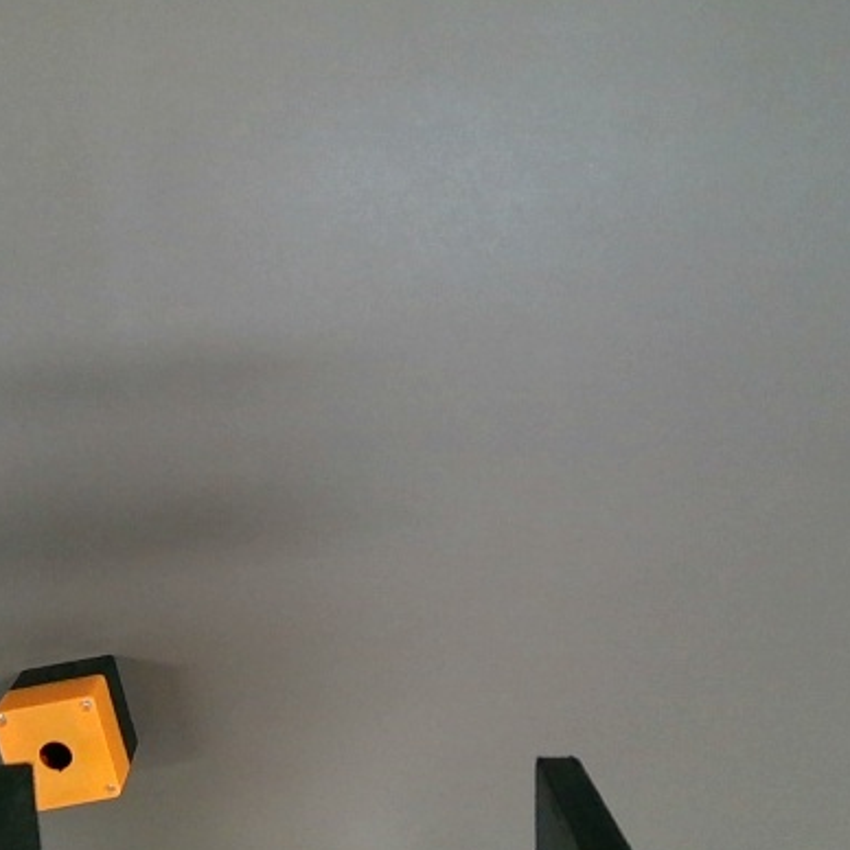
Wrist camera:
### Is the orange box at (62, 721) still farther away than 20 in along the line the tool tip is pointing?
no

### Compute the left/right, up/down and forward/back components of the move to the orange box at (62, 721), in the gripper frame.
0.171 m left, 0.156 m down, 0.381 m forward

